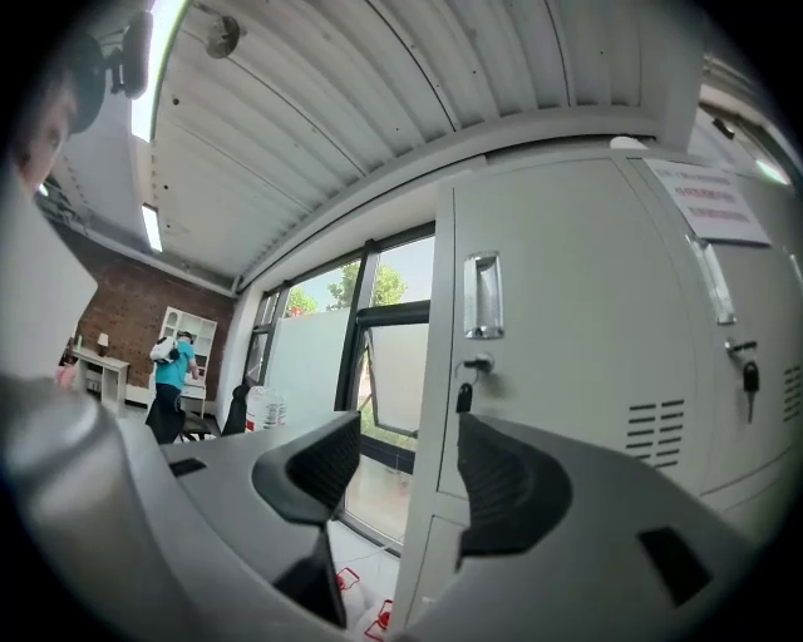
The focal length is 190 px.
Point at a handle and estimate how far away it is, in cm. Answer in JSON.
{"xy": [483, 321], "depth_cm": 19.0}
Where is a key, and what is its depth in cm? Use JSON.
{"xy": [464, 395], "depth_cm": 17.5}
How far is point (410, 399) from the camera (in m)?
1.18
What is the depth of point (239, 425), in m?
1.34
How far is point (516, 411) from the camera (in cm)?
15.0
